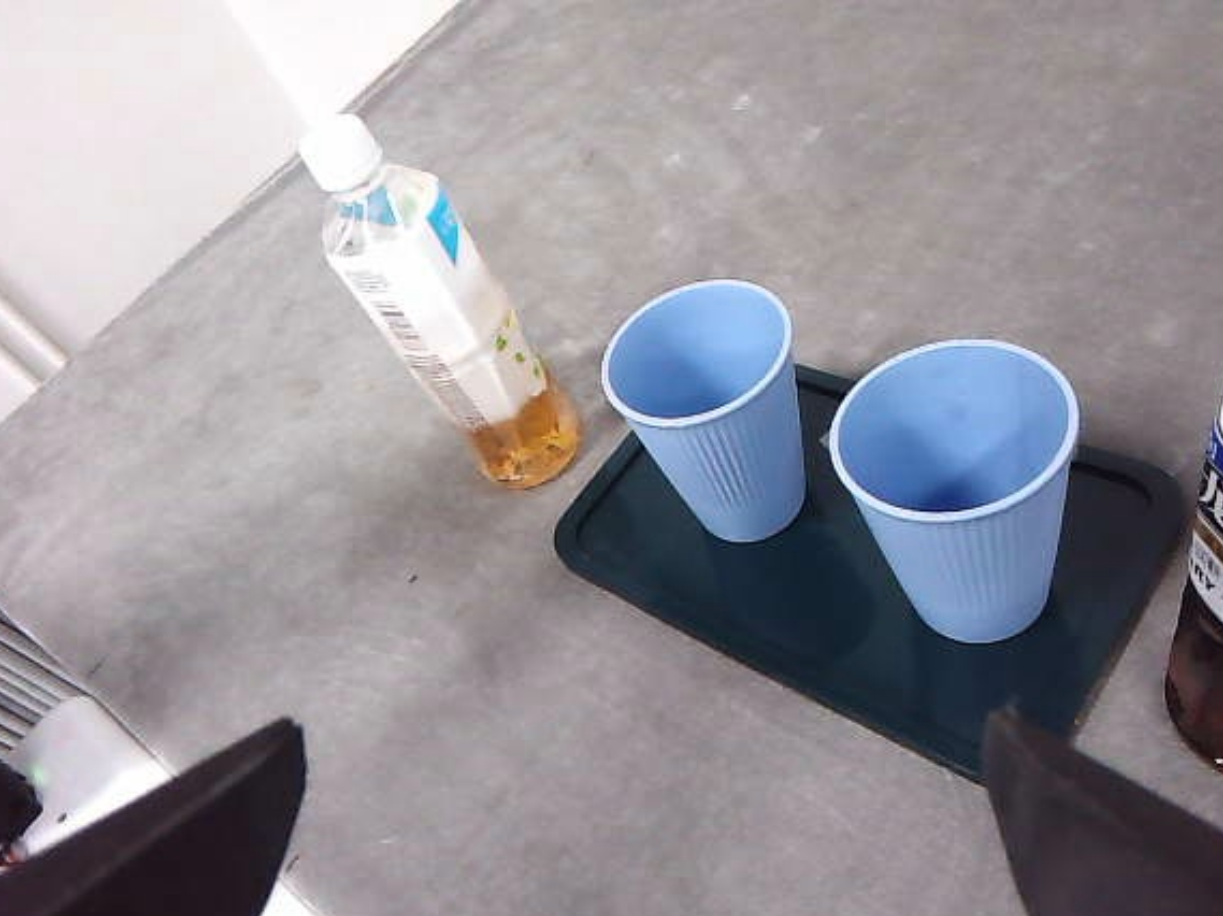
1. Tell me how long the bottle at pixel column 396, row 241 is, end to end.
Approx. 20.9 centimeters
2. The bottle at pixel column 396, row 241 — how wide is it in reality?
Approx. 5.8 centimeters
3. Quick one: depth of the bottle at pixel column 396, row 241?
Approx. 42.7 centimeters
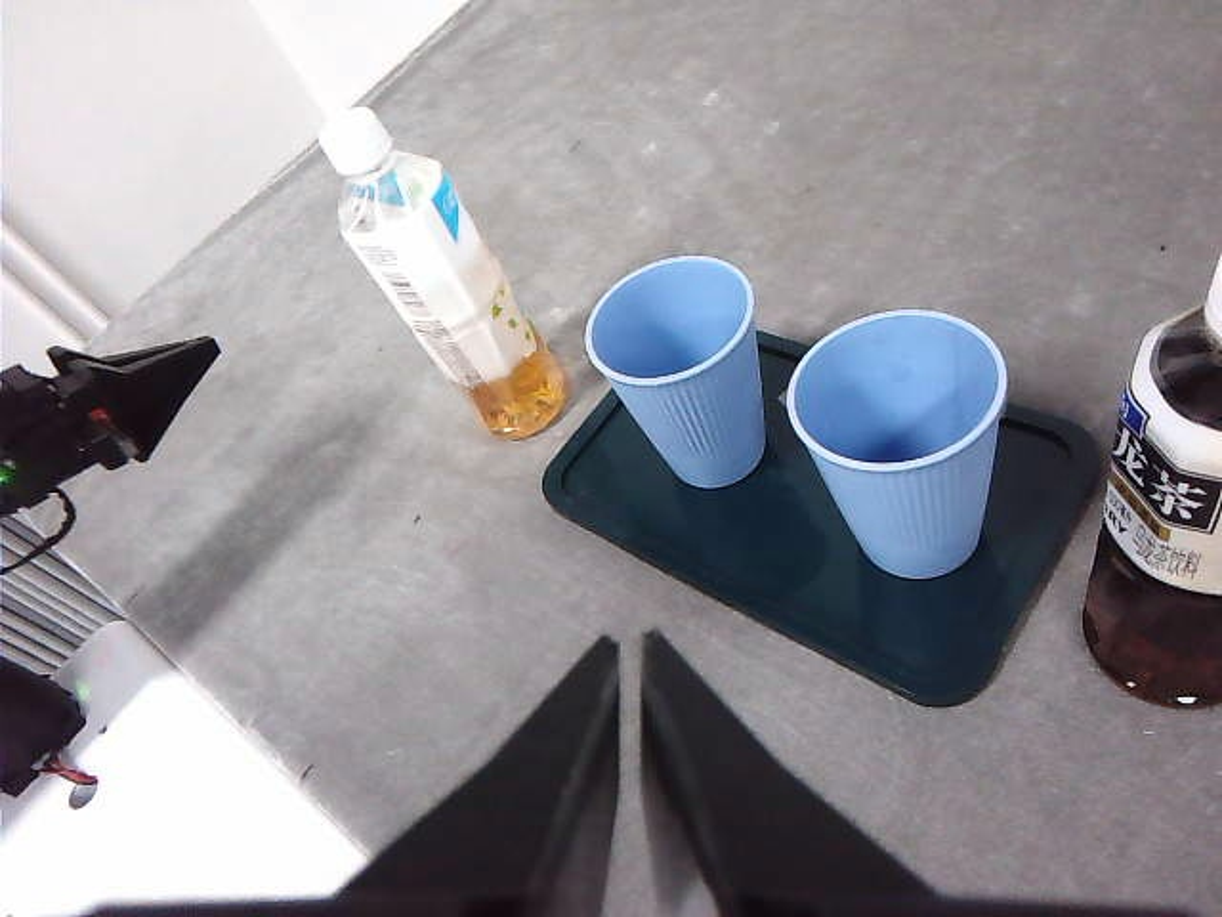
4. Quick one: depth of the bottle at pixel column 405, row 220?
Approx. 42.8 centimeters
